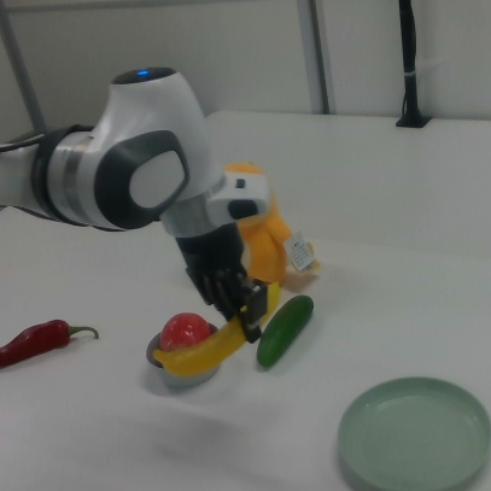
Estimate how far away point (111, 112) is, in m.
0.727
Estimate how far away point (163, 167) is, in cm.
72.2
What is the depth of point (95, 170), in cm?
69.2
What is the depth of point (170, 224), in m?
0.818
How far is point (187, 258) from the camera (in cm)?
85.3
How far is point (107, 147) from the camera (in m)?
0.700
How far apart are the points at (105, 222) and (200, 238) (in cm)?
14.2
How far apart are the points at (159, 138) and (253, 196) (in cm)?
12.7
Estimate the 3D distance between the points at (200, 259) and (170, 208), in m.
0.076
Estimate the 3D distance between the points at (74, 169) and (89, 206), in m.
0.039
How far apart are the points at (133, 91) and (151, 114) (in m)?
0.028
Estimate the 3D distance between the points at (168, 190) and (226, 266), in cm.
14.9
